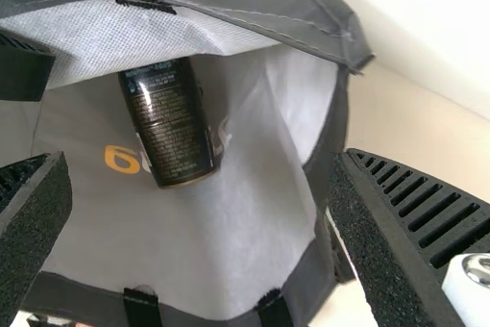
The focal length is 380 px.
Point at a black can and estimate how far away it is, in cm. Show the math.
Pixel: (160, 91)
Endpoints: (137, 133), (203, 111)
Size in pixels = sqrt((203 - 137)^2 + (133 - 111)^2) = 70 px
Physical size: about 6.1 cm
Depth = focal length * physical size / size in pixels = 380 * 6.1 / 70 = 33.1 cm
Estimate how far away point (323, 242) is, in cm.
20.9
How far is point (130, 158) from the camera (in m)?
0.39
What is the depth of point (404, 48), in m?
0.38
